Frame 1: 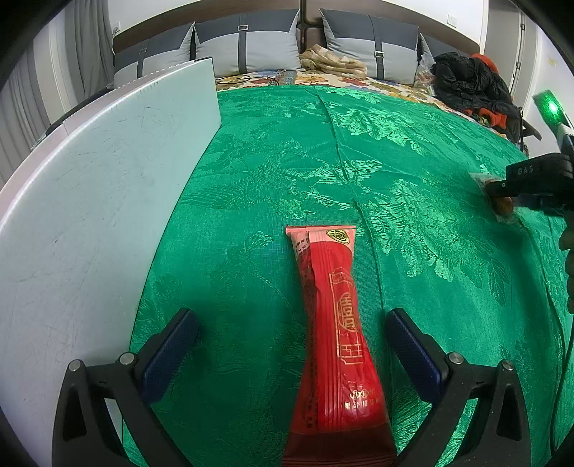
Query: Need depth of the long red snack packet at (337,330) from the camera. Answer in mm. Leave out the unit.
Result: 81
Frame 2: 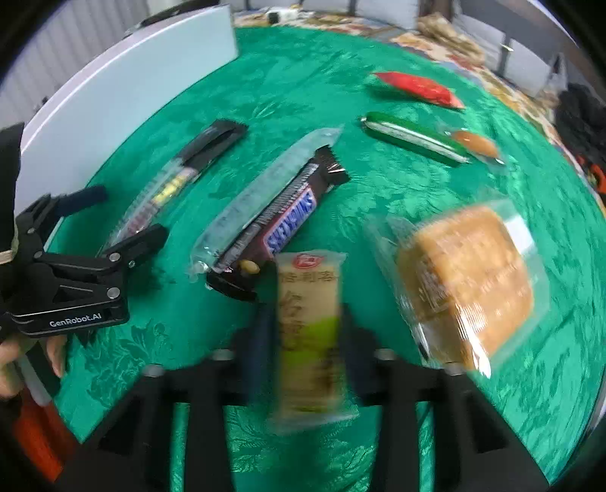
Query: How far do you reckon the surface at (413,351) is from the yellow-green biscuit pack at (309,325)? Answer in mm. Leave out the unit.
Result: 60
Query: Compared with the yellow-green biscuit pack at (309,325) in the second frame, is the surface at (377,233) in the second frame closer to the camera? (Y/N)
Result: N
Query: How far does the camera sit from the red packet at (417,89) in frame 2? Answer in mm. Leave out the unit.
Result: 172
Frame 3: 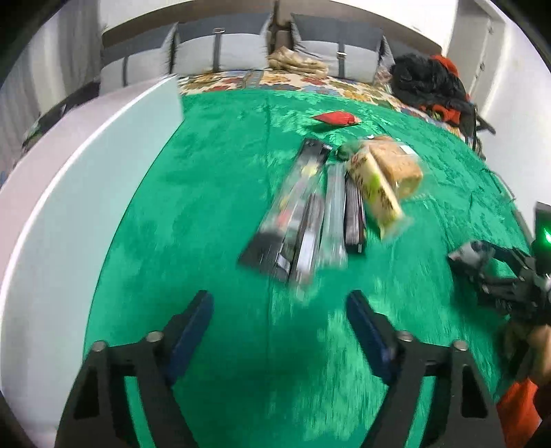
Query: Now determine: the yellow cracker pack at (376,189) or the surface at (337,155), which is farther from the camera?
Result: surface at (337,155)
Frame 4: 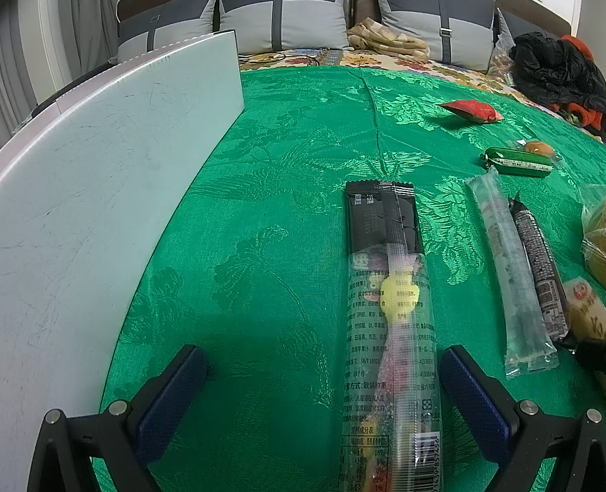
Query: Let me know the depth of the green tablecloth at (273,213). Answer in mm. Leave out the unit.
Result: 168
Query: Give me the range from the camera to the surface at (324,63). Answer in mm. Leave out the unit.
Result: 723
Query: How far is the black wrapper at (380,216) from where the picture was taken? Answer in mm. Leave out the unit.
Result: 138
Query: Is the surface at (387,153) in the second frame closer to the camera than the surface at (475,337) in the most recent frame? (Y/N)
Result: N
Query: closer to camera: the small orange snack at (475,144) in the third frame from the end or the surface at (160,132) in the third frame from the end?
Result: small orange snack at (475,144) in the third frame from the end
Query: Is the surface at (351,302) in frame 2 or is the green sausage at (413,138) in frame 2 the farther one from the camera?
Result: green sausage at (413,138) in frame 2
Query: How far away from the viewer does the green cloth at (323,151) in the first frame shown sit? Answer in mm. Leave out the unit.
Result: 209
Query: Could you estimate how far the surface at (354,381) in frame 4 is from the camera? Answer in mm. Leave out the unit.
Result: 93
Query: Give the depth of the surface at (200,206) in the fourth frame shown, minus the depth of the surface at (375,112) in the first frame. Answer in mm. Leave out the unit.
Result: -118
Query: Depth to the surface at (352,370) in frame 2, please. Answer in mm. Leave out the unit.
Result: 74
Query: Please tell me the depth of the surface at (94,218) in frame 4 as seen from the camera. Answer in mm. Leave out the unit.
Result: 102
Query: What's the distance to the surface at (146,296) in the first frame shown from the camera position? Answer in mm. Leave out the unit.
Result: 117
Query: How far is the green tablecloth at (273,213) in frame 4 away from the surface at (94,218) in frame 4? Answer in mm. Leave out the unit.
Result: 104
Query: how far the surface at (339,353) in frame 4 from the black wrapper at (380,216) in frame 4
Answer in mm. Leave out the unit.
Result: 71
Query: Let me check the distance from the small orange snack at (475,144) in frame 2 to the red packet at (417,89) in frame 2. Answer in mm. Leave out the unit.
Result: 79
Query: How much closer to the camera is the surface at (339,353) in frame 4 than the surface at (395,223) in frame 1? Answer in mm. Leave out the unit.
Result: 42
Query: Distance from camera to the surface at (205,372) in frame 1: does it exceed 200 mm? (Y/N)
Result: N
